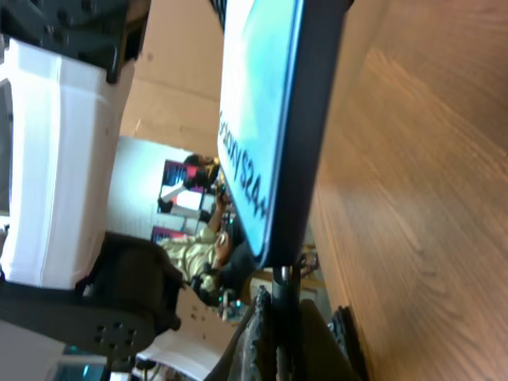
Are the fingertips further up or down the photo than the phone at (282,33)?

down

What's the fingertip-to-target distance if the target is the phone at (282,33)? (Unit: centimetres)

7.2 cm

